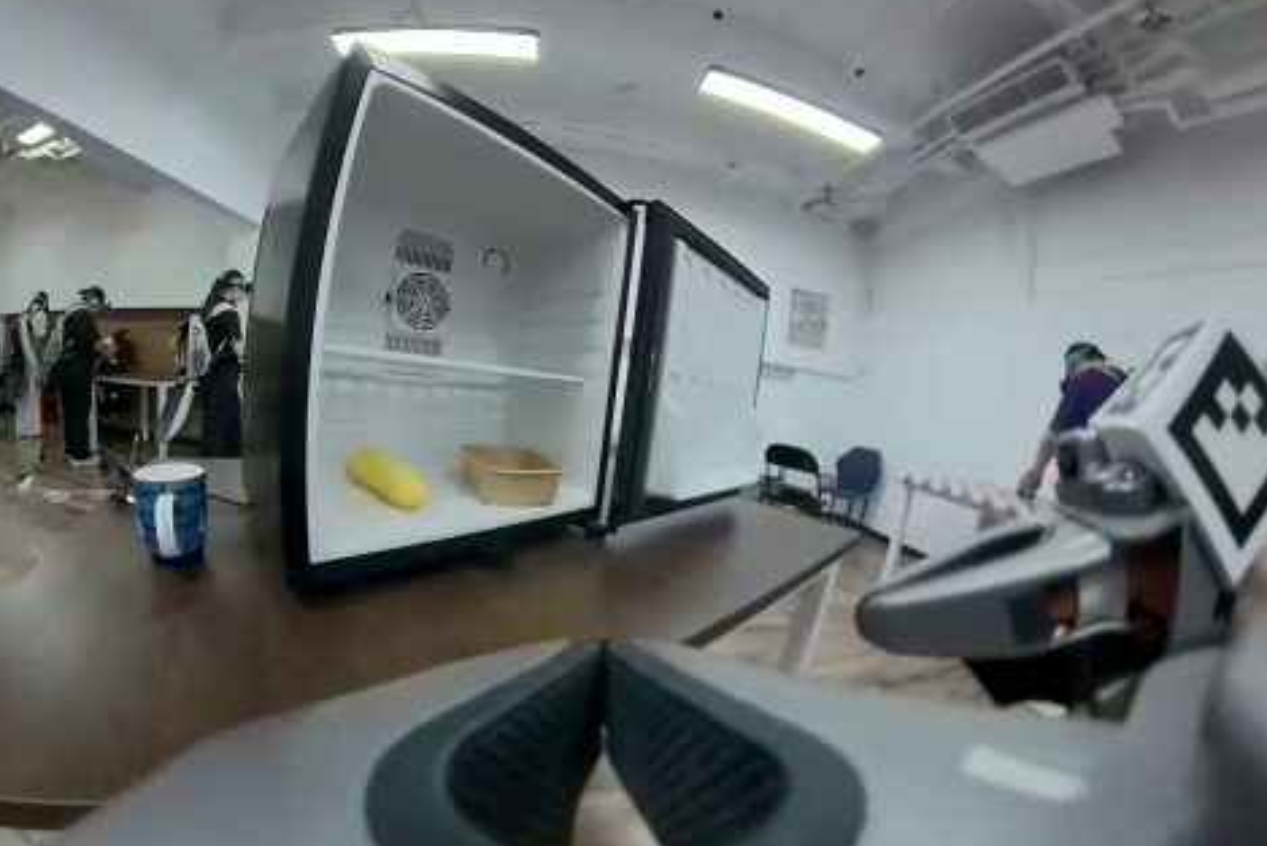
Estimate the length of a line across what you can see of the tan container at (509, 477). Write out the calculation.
Physical size ≈ 11.7 cm
Edge pixels: (466, 475), (557, 475)
Size in the image = 557 − 466 = 91 px
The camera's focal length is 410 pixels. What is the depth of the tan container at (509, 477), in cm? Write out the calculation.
Depth = focal length × physical size ÷ size in the image = 410 × 11.7 ÷ 91 = 52.7 cm
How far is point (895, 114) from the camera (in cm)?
203.8
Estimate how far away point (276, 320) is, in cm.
28.7
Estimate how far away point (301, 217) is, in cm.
25.4
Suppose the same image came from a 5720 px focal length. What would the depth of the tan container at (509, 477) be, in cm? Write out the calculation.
Depth = focal length × physical size ÷ size in the image = 5720 × 11.7 ÷ 91 = 735.4 cm
